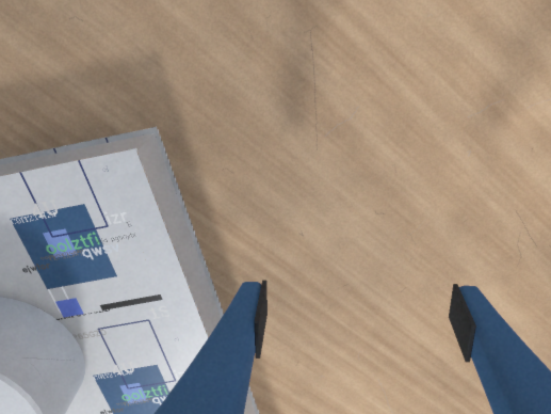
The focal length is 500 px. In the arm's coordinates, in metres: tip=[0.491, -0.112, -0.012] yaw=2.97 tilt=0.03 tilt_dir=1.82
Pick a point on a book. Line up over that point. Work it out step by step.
Book: at (62, 263)
Where the gripper would land: (350, 231)
Offset right in the picture ≈ -0.108 m
Offset up in the picture ≈ 0.000 m
Picture right, in the arm's axes = (cos(yaw), sin(yaw)) = (cos(2.97), sin(2.97)) = (-0.985, 0.171)
Picture up, in the arm's axes = (-sin(yaw), cos(yaw)) = (-0.171, -0.985)
Move = offset right × picture right + offset up × picture up = -0.108 × (-0.985, 0.171) + 0.000 × (-0.171, -0.985) = (0.106, -0.018) m
Goal = tip + move = (0.491, -0.112) + (0.106, -0.018) = (0.597, -0.130) m
Length of the move = √(0.106² + (-0.018)²) = 0.108 m
Already lined up (within 0.02 m)? 0.108 ≥ 0.02, so no
